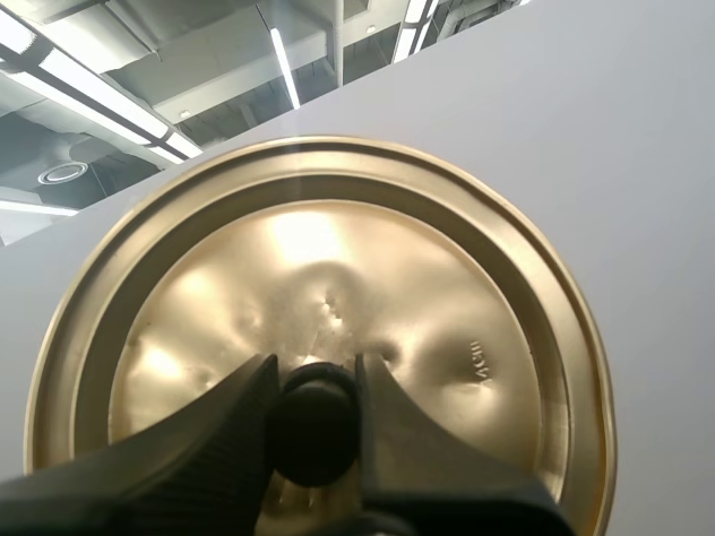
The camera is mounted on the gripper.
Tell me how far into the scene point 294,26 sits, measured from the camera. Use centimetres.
223.6 cm
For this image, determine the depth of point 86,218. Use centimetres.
31.8 cm
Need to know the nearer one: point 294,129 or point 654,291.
Point 654,291
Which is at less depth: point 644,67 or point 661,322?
Point 661,322
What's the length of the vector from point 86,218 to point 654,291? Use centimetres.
38.5 cm
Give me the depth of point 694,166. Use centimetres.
28.6 cm
